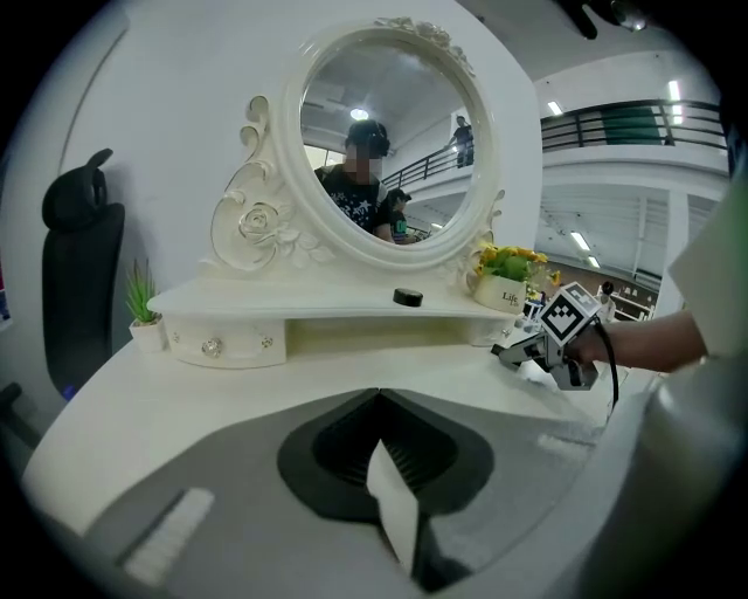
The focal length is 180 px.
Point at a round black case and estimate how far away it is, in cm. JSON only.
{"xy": [406, 297], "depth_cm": 27.8}
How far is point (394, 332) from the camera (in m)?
0.388
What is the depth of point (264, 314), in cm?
17.9
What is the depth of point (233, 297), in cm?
18.8
